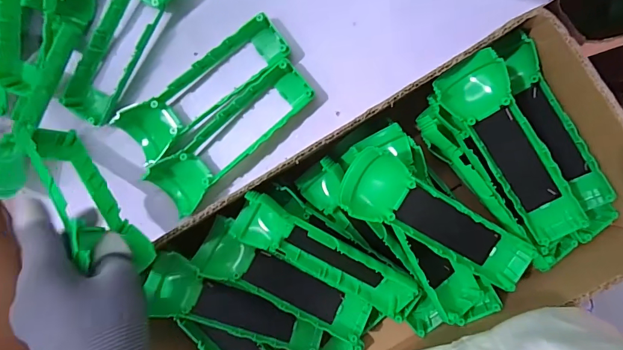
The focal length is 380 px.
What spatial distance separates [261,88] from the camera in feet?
1.090

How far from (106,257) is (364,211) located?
0.180 metres

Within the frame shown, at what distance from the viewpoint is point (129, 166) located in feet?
1.237

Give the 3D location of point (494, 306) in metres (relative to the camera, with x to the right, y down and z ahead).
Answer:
(0.151, 0.108, 0.314)

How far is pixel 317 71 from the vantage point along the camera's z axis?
335 mm

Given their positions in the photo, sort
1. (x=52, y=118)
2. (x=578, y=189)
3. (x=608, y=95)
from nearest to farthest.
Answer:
(x=608, y=95)
(x=578, y=189)
(x=52, y=118)

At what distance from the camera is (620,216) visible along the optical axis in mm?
314

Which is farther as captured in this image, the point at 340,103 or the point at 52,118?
the point at 52,118

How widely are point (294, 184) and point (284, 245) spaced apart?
56mm

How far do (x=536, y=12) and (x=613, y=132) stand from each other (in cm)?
10.4

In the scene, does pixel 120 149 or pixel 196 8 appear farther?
pixel 120 149

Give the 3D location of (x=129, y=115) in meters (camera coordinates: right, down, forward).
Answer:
(-0.158, -0.053, 0.343)

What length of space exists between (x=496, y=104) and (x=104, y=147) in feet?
1.143

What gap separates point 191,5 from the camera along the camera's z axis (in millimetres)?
341

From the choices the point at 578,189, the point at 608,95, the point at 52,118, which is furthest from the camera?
the point at 52,118

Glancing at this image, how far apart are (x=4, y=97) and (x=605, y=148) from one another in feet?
1.667

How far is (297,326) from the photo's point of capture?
0.369 metres

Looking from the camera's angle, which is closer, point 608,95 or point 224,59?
point 608,95

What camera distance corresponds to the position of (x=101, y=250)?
0.917ft

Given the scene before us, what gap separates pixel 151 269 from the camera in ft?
1.196

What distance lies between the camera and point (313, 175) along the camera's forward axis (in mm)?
363

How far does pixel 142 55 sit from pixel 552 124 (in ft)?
1.197

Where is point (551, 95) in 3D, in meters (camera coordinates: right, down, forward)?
(0.198, -0.065, 0.302)
